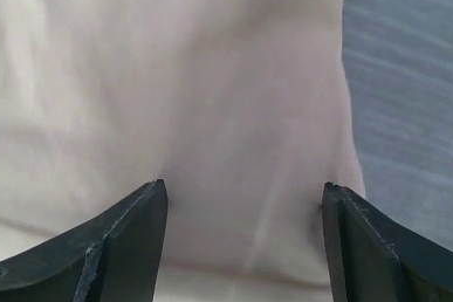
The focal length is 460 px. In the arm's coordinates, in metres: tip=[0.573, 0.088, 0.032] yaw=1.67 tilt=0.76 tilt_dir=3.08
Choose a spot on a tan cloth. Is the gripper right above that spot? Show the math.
Tan cloth: at (100, 29)
Where the gripper would land: (243, 196)
Error right in the picture ≈ -0.045 m
Error up in the picture ≈ 0.054 m
Picture right, in the arm's axes = (cos(yaw), sin(yaw)) = (cos(1.67), sin(1.67)) = (-0.099, 0.995)
Picture up, in the arm's axes = (-sin(yaw), cos(yaw)) = (-0.995, -0.099)
Move = error right * picture right + error up * picture up = -0.045 * (-0.099, 0.995) + 0.054 * (-0.995, -0.099) = (-0.049, -0.050) m
Goal = tip + move = (0.573, 0.088) + (-0.049, -0.050) = (0.524, 0.038) m
Distance to move = sqrt((-0.049)^2 + (-0.050)^2) = 0.070 m
Lined up (within 0.02 m)? 0.070 >= 0.02, so no
